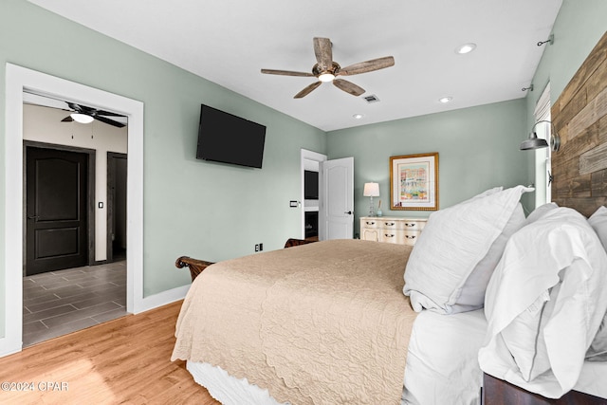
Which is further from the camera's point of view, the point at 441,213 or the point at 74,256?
the point at 74,256

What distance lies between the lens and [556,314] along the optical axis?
725 mm

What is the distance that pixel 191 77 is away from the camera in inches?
133

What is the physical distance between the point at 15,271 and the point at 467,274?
114 inches

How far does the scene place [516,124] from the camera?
423 cm

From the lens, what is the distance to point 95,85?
8.42 ft

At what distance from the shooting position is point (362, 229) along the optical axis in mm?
5074

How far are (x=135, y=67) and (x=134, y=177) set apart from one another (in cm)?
108

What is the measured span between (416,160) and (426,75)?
1.83 m

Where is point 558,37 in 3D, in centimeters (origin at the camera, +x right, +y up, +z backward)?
(203, 132, -233)

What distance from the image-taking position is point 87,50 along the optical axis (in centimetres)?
253

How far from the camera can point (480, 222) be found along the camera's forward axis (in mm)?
1058

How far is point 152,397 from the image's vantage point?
1.60 meters

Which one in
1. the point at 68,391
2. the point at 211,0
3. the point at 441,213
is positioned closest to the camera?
the point at 441,213

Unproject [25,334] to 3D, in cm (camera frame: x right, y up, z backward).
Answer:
(-225, -107, -236)

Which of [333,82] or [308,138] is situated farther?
[308,138]

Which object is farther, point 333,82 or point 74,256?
point 74,256

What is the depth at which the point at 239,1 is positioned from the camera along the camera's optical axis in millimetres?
2189

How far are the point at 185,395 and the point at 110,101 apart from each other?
250 cm

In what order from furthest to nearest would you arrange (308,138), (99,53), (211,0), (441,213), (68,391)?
1. (308,138)
2. (99,53)
3. (211,0)
4. (68,391)
5. (441,213)

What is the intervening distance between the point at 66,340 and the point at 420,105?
16.3 feet

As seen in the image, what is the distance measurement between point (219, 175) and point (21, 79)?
6.49 ft

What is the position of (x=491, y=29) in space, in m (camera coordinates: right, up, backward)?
(1.64, 1.50, -2.54)
